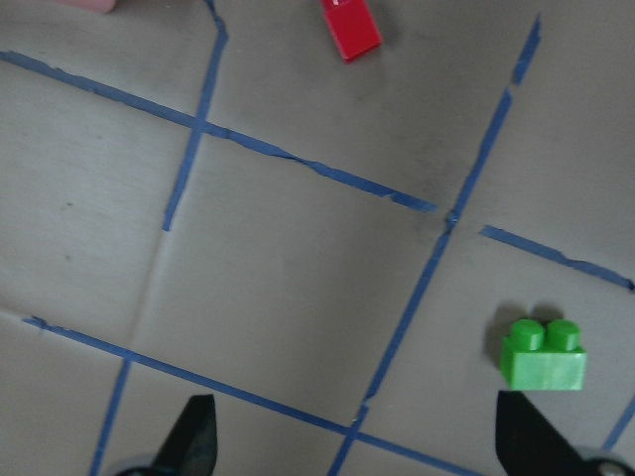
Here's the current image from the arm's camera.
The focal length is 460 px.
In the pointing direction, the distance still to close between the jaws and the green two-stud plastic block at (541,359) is twenty-four centimetres.
